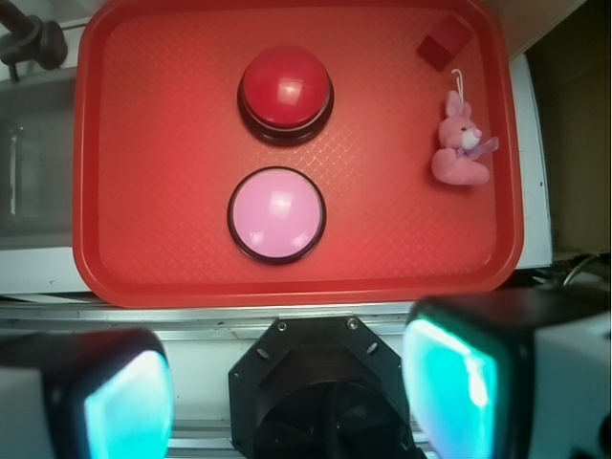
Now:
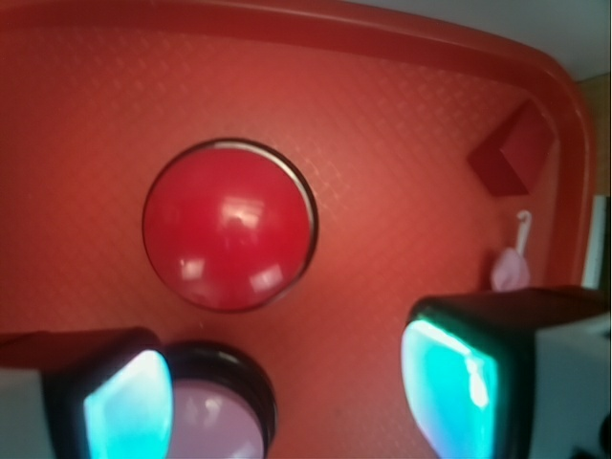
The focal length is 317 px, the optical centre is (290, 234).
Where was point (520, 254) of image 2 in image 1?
[461, 95]
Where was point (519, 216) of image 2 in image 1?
[452, 72]
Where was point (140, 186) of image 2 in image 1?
[233, 88]
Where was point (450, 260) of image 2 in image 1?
[419, 110]
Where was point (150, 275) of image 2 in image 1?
[242, 135]
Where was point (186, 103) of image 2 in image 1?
[254, 43]
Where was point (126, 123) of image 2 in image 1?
[223, 57]
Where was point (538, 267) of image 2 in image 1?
[482, 111]
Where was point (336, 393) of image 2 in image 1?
[360, 200]
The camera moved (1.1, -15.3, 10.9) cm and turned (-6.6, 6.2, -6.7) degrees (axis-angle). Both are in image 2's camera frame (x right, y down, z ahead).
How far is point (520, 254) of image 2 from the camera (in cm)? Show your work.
In image 1: (461, 95)
Lens distortion: too large to triangulate
Depth: about 17.2 cm
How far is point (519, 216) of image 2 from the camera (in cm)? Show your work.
In image 1: (452, 72)
Lens distortion: too large to triangulate
Depth: about 16.8 cm
